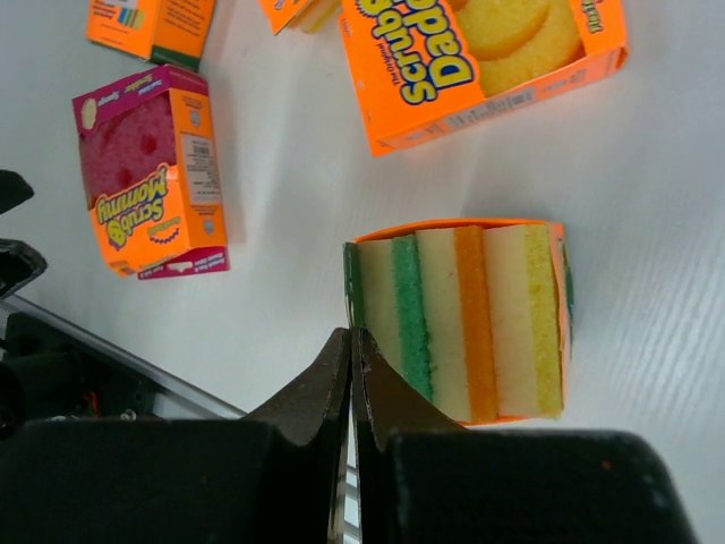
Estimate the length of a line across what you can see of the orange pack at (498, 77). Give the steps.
Physical span ≈ 13.8 cm
Endpoints: (352, 77), (603, 77)
Span in pixels = 603 − 352 = 251 px
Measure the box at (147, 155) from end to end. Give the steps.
Physical span ≈ 15.7 cm
Endpoints: (137, 75), (163, 276)
Span in pixels = √((163 − 137)² + (276 − 75)²) = 203 px
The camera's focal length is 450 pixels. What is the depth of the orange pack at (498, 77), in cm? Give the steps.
Distance = focal length × physical span / span in pixels = 450 × 13.8 / 251 = 24.7 cm
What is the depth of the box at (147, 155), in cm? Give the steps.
Distance = focal length × physical span / span in pixels = 450 × 15.7 / 203 = 34.8 cm
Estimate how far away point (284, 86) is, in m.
0.320
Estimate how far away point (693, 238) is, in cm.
23.6
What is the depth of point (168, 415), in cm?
39.0
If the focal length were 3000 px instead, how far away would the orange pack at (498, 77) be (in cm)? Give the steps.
Distance = focal length × physical span / span in pixels = 3000 × 13.8 / 251 = 164.9 cm
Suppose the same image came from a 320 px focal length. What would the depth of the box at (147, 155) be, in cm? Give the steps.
Distance = focal length × physical span / span in pixels = 320 × 15.7 / 203 = 24.7 cm
